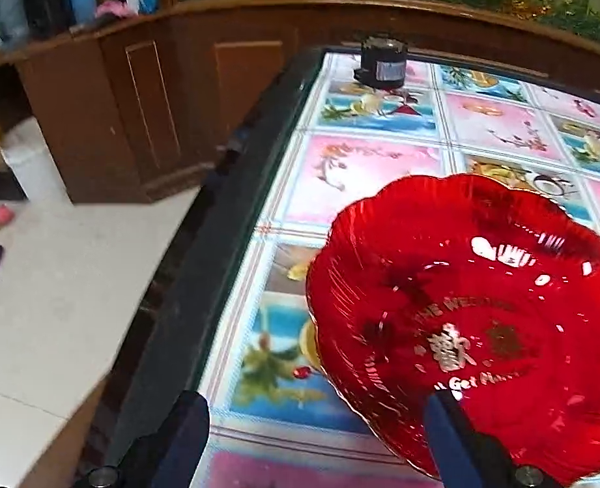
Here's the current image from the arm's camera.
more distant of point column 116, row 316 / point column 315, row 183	Point column 116, row 316
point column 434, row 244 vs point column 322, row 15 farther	Point column 322, row 15
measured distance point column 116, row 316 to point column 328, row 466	117.1 cm
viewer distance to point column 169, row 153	147.9 cm
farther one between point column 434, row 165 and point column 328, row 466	Point column 434, row 165
